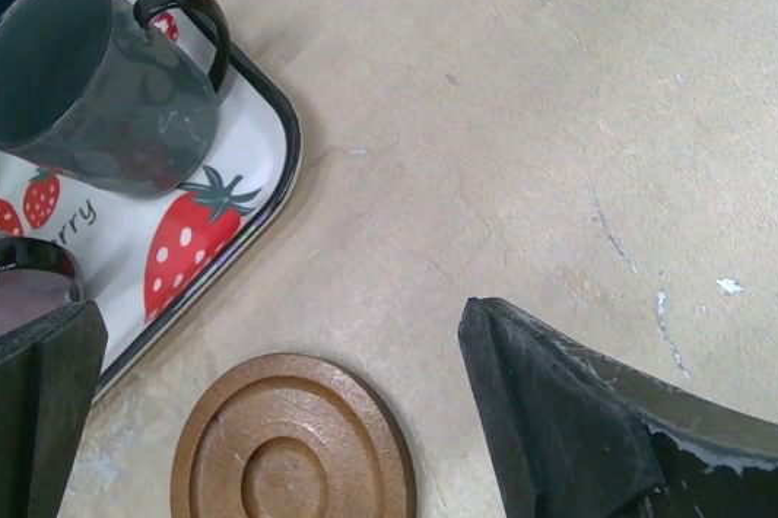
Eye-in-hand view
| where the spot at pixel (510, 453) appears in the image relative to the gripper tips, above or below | below |
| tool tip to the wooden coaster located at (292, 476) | 5 inches |
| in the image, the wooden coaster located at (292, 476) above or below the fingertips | below |
